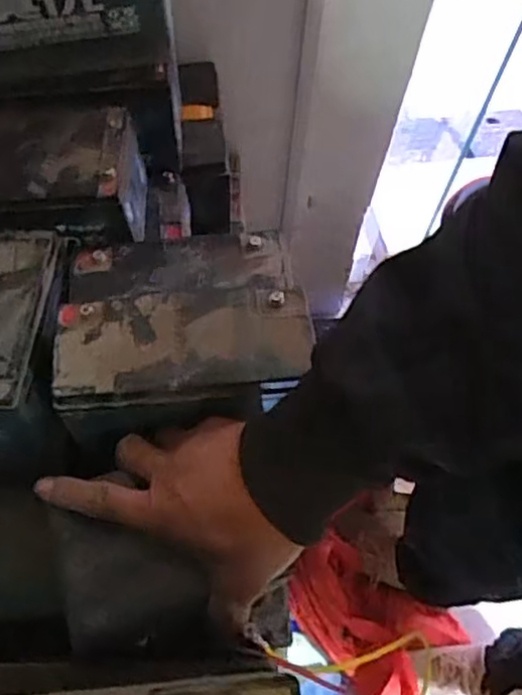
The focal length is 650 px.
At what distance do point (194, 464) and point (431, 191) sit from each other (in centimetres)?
173.5

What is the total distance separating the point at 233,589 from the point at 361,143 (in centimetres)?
69.6

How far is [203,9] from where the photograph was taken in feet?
2.19

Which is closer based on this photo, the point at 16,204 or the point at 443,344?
the point at 443,344

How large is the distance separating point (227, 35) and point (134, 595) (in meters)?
0.58

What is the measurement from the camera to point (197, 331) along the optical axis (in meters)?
0.44

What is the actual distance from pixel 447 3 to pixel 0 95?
59.75 inches

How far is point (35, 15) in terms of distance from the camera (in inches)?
17.16

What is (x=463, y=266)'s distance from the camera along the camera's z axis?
0.33 metres

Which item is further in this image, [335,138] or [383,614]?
[383,614]

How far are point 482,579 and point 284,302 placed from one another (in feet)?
1.74

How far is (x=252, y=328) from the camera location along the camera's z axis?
44.3 cm

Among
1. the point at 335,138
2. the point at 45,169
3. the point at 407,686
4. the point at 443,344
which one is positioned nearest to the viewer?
the point at 443,344

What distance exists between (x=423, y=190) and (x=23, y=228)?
1.67m

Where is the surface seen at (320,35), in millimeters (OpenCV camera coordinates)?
(72, -366, 736)

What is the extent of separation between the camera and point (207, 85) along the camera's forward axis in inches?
25.93

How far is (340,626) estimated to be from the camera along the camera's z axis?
1.16 meters

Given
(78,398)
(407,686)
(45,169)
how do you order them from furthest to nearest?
(407,686) → (45,169) → (78,398)

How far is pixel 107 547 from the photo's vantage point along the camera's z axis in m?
0.45

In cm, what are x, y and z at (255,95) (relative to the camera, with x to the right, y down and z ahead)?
(-0.6, -32.5, 81.2)

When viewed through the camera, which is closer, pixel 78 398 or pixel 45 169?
pixel 78 398

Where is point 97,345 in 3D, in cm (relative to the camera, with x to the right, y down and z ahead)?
(-10.9, -0.1, 43.0)

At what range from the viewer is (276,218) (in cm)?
101.9
